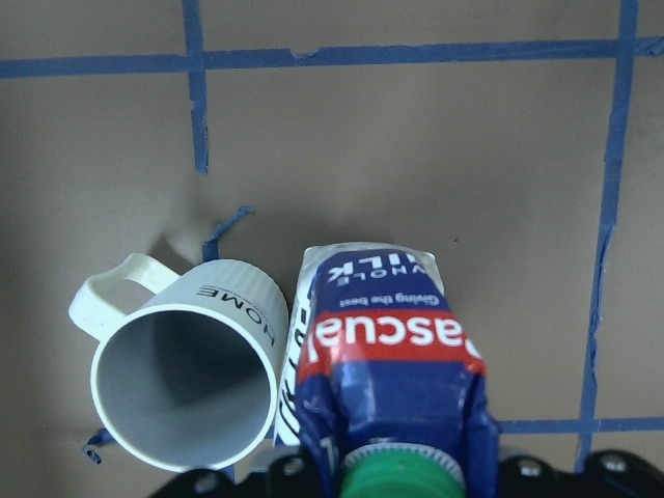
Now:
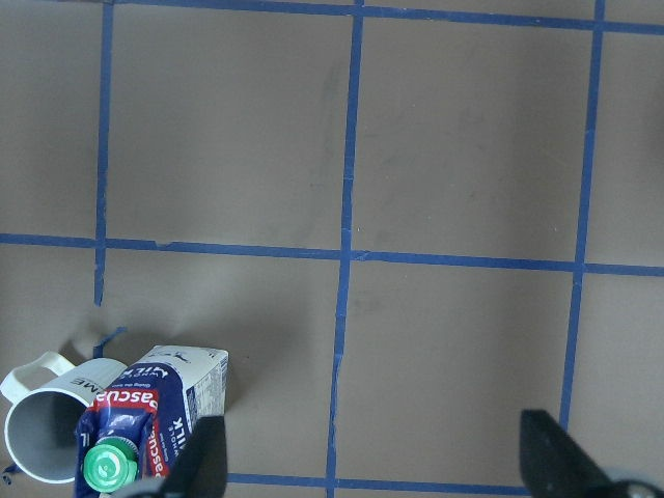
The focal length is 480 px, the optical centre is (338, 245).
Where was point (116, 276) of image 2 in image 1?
[229, 119]
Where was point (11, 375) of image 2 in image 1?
[87, 288]
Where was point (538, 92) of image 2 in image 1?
out of view
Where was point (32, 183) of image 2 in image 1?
out of view
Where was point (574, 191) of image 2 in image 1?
out of view
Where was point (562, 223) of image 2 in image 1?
out of view
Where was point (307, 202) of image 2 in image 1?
out of view
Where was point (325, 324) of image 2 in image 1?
[586, 174]
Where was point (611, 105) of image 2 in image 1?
out of view
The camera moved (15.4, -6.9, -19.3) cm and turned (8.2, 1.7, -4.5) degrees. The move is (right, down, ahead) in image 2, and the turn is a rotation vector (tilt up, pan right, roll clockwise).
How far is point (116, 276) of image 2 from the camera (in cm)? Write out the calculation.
Match in image 1: (229, 119)
Lens distortion: small
Corrected for the turn = (229, 119) rotated by (-8.2, -1.7, 4.5) degrees = (225, 181)
Parallax in x = 225 - 116 = 109 px
Pixels from centre = 225 - 338 = -113 px
Depth = (focal length * move right - pixels from centre * move ahead) / parallax = (480 * 15.4 - (-113) * (-19.3)) / 109 = (7392 - 2180.9) / 109 = 5211.1 / 109 = 47.8 cm
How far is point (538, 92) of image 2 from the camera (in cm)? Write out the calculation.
Match in image 1: out of view, so can't triangulate
Estimated depth ~ 47.1 cm
